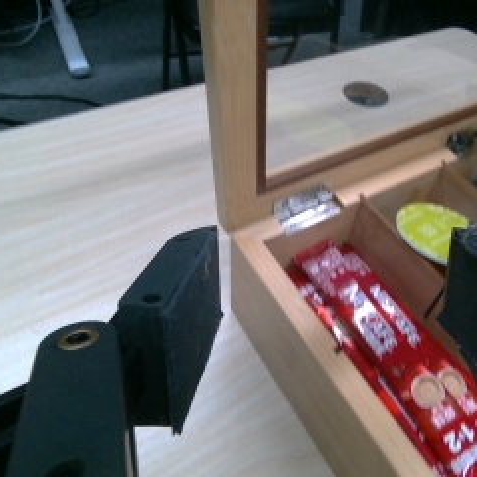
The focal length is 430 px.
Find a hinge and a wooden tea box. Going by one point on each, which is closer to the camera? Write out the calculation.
Hinge: at (305, 207), depth ≈ 24.0 cm
Wooden tea box: at (392, 165), depth ≈ 26.9 cm
Compare the depths: 24.0 < 26.9
Answer: hinge
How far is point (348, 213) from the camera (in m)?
0.251
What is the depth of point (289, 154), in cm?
23.2
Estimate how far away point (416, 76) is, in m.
0.271
